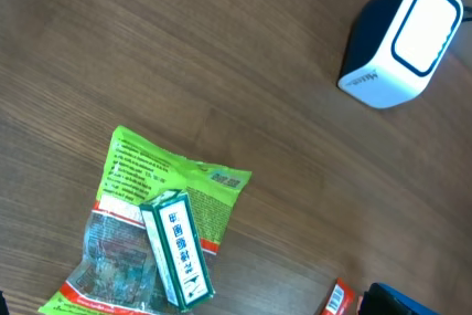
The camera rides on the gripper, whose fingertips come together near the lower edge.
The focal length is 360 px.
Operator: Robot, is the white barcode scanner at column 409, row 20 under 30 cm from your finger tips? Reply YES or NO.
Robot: NO.
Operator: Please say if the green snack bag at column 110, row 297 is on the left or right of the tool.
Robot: Left.
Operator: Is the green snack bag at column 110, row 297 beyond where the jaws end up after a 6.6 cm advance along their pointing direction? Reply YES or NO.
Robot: YES.
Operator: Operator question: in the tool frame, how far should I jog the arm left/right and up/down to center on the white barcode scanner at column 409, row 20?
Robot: 23.4 cm to the right and 5.6 cm up.
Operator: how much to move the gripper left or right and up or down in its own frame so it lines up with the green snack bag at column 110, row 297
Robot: 5.8 cm to the left and 13.7 cm down.
